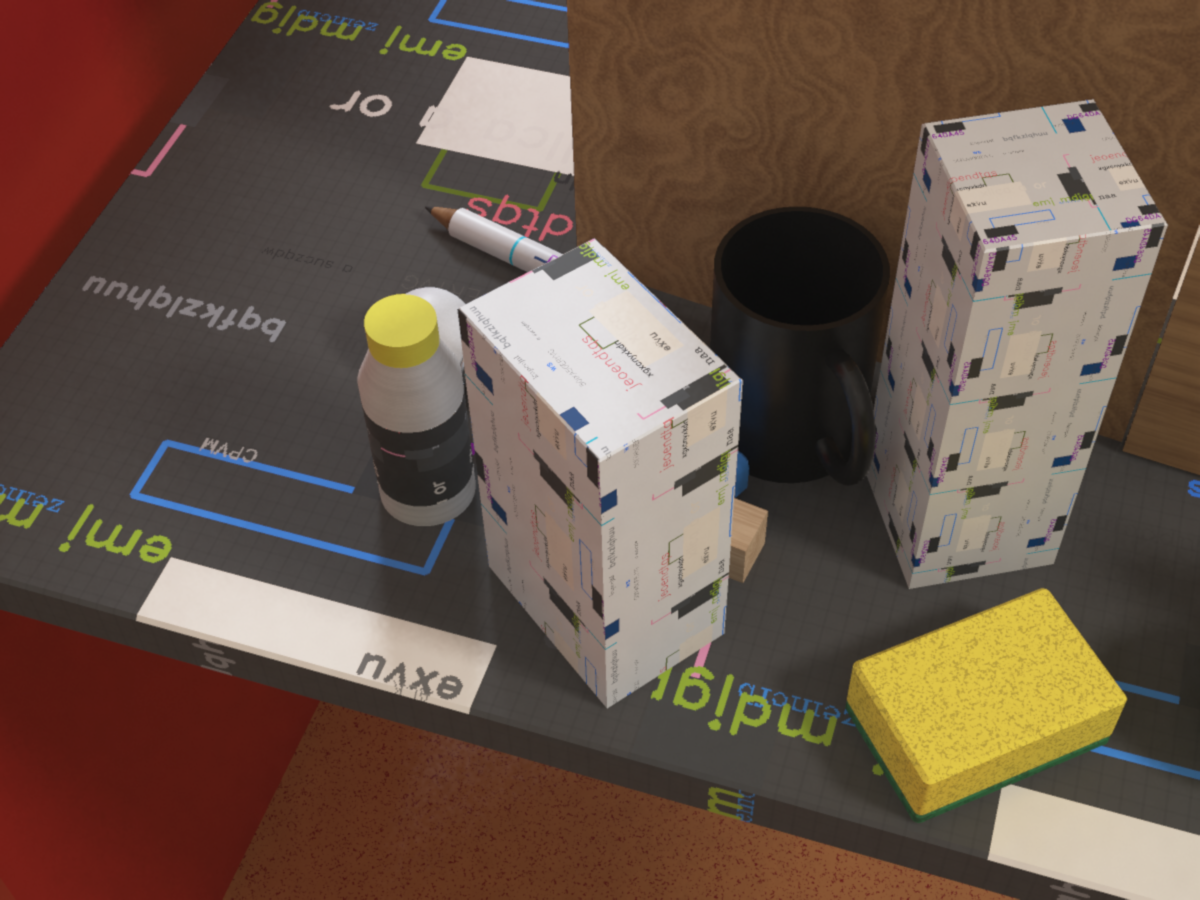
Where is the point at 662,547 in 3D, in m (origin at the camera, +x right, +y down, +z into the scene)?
(0.024, 0.037, 0.635)

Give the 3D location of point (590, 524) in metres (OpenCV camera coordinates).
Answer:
(-0.003, 0.027, 0.606)

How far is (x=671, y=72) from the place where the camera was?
29.18 inches

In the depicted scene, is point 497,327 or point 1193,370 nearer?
point 497,327

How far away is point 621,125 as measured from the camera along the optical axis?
77.9 centimetres

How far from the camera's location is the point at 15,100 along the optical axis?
2.880 ft

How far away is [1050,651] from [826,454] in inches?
5.34

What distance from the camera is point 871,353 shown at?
0.73 meters

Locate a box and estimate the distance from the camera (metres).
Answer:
(1005, 335), 0.609 metres

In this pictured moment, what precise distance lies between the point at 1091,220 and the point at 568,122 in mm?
416

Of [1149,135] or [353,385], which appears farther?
[353,385]

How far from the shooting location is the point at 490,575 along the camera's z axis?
74.2 cm

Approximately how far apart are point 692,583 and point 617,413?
0.379 feet

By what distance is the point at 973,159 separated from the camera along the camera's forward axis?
1.973 feet

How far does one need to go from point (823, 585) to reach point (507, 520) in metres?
0.15

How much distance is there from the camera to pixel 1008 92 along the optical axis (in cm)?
66.9

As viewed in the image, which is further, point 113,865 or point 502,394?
point 113,865

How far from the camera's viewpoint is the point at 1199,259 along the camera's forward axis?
26.67 inches

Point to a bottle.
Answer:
(415,413)
